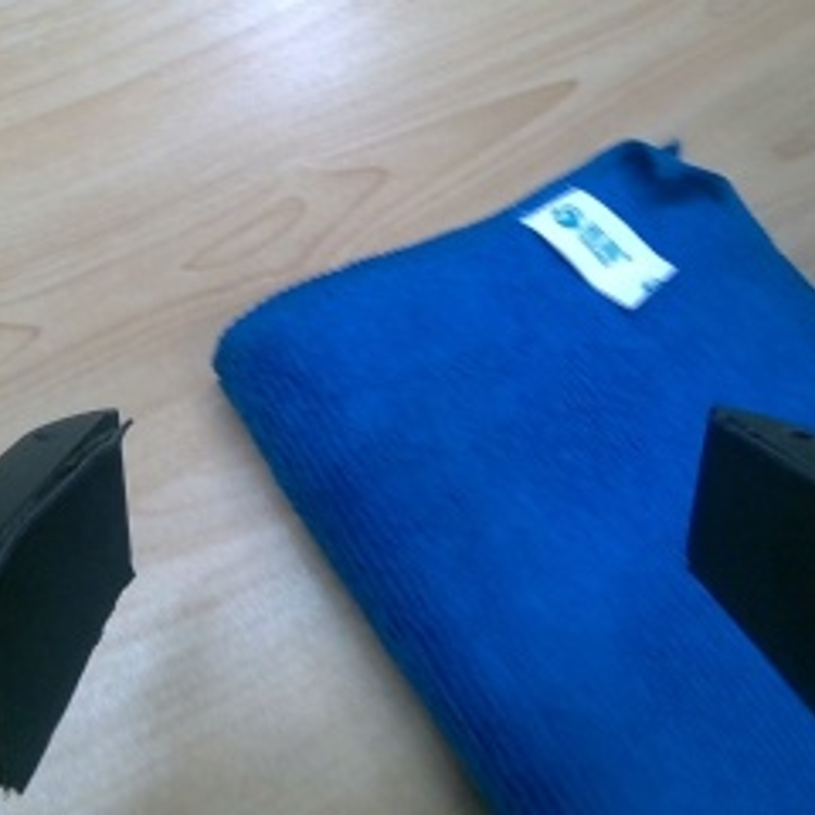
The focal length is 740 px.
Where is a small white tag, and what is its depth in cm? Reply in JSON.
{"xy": [595, 242], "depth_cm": 18.6}
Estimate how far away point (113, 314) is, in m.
0.174
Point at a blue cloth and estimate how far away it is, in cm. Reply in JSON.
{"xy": [470, 405], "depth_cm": 16.6}
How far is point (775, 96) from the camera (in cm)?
22.7
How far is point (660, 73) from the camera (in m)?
0.228
